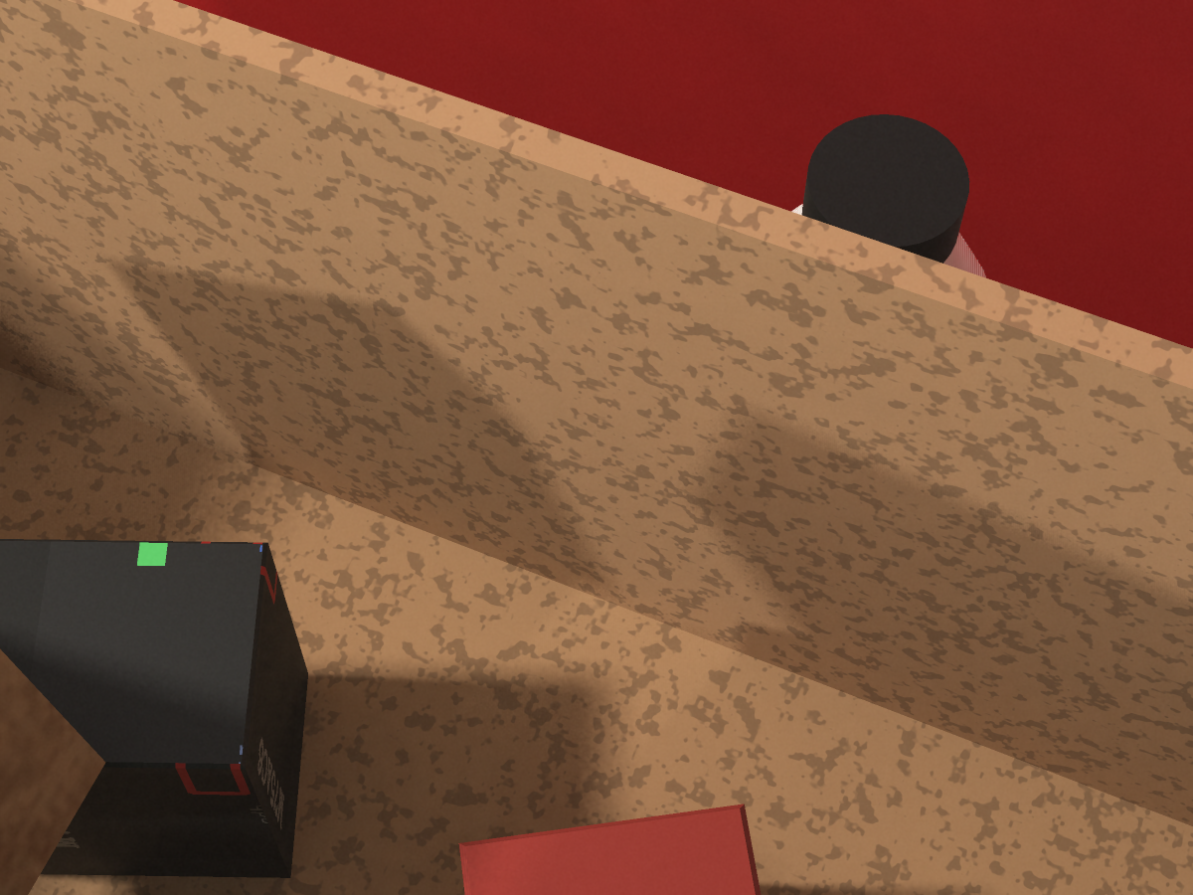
camera-to-box at x=166, y=699 distance (inches)	17
true distance the box at x=166, y=699 to the point at x=726, y=441 (inches)	5
viewer distance to the point at x=620, y=436 (inches)	17
